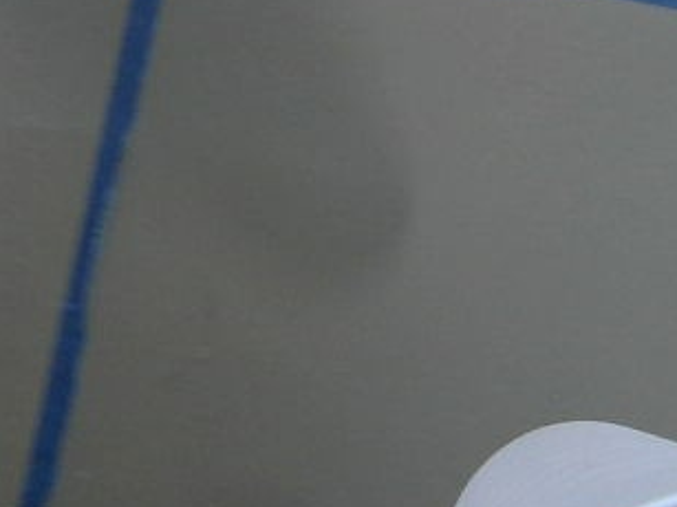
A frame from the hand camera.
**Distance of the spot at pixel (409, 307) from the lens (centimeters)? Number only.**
33.7

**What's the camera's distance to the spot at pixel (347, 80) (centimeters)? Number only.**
33.1

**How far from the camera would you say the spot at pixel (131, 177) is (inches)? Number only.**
13.2

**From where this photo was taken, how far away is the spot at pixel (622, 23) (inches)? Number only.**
12.8

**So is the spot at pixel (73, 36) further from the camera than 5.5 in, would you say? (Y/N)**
Y.

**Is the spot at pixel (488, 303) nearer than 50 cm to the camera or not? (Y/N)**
Y.

